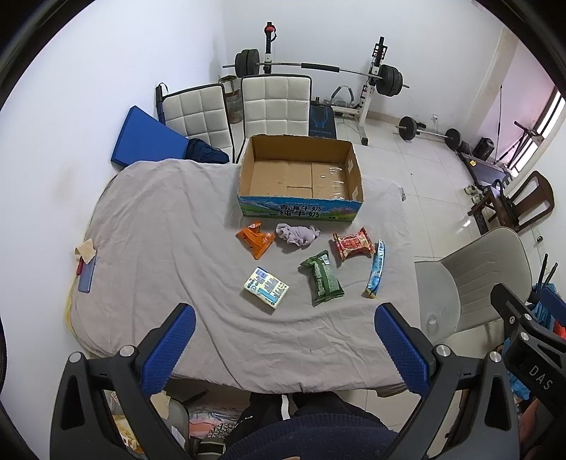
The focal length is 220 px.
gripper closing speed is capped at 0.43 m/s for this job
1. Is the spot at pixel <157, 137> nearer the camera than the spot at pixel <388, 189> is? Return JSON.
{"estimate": false}
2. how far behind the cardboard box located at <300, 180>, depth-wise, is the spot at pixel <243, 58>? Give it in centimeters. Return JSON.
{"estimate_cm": 61.6}
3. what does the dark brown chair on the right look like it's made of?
it looks like it's made of wood.
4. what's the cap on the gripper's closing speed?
0.43 m/s
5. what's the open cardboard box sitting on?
the grey cloth-covered table
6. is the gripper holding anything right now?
no, nothing
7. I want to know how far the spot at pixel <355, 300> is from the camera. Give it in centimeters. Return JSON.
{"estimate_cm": 51.0}
